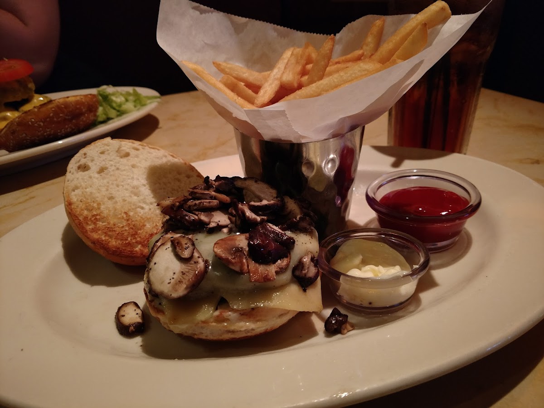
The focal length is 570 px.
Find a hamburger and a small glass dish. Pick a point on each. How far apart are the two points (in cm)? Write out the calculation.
Hamburger: at (196, 240), depth ~ 32.2 cm
Small glass dish: at (425, 224), depth ~ 37.6 cm
Difference across the image ~ 14.5 cm
Depth difference = 37.6 - 32.2 = 5.4 cm
Distance = sqrt(difference across the image**2 + depth difference**2) = sqrt(14.5**2 + 5.4**2) = 15.5 cm
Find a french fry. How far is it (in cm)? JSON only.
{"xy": [337, 80], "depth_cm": 35.5}
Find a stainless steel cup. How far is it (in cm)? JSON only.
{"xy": [308, 173], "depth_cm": 38.0}
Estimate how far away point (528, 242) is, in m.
0.346
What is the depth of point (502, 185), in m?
0.415
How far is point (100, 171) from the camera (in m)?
0.427
